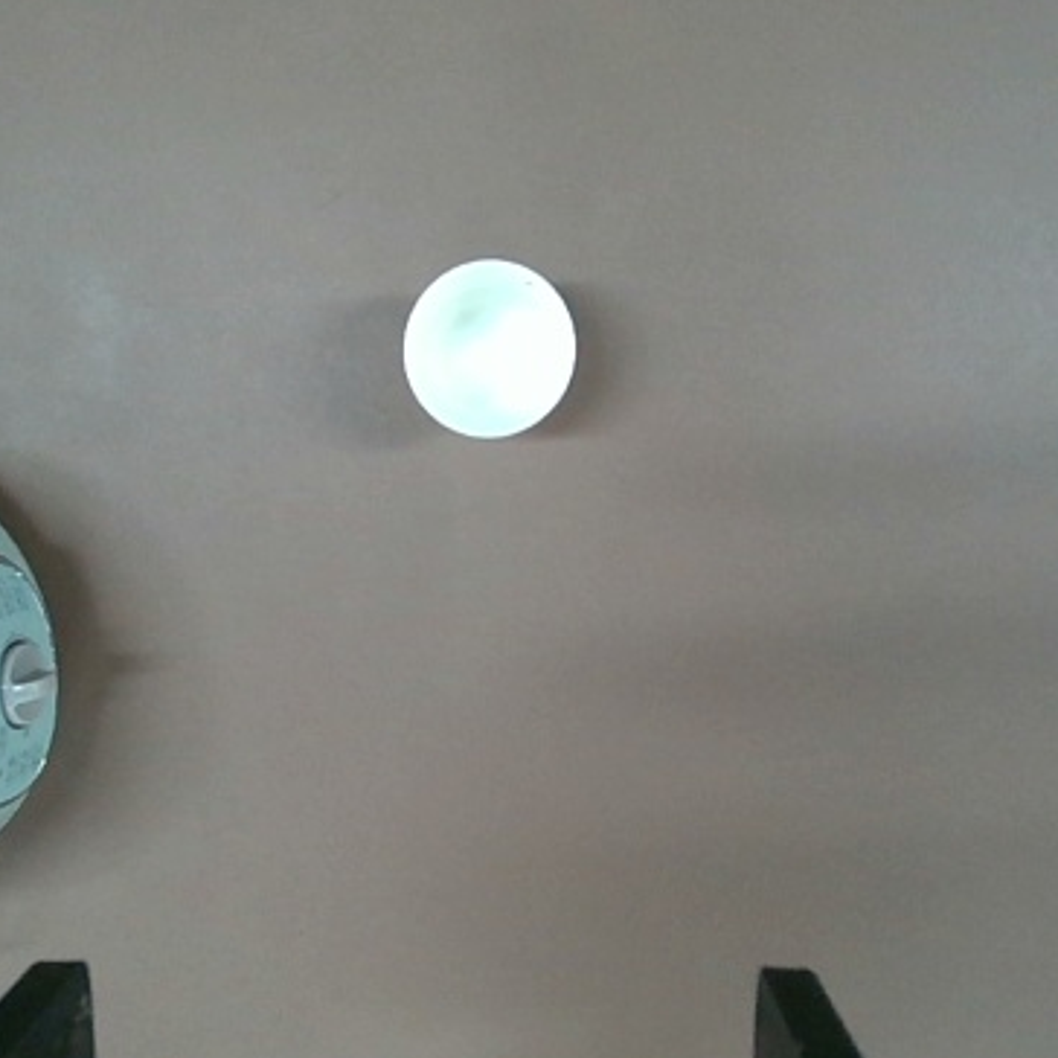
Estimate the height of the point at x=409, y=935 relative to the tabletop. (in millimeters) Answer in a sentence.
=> It's 0 millimetres up.
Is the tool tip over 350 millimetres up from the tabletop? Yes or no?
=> yes
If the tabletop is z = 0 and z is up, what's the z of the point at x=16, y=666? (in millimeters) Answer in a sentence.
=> It's 88 millimetres up.
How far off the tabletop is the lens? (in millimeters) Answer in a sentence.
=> The camera is at 595 millimetres.
